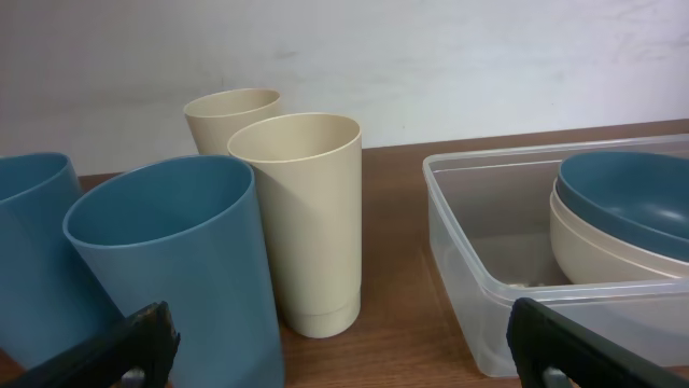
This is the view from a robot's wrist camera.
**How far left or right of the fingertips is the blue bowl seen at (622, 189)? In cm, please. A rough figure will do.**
Right 28 cm

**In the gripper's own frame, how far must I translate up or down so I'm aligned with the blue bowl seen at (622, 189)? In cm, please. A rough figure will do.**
Down 8 cm

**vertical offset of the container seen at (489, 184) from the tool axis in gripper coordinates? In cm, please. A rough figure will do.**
Down 8 cm

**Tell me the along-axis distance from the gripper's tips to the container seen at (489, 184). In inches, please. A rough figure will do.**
Approx. 10 in

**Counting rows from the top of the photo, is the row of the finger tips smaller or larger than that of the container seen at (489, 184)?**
Larger

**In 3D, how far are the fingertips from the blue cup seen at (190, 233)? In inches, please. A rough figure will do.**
Approx. 4 in

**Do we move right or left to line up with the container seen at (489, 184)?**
Right

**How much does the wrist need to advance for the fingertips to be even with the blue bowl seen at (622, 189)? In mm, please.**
Approx. 245 mm

